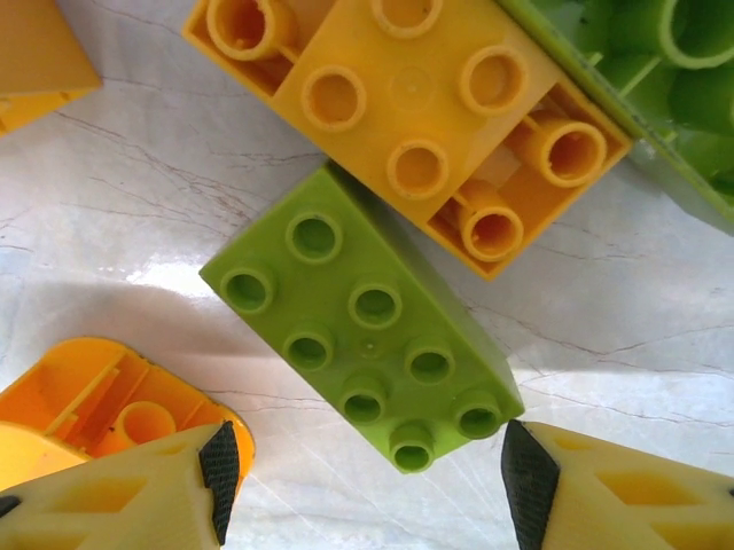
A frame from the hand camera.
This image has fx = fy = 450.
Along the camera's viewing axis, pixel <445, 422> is 9cm out.
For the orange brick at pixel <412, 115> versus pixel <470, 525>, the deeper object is pixel <470, 525>.
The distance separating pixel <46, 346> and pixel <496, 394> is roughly 11cm.
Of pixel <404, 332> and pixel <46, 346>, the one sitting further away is pixel <46, 346>.
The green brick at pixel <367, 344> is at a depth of 8cm.
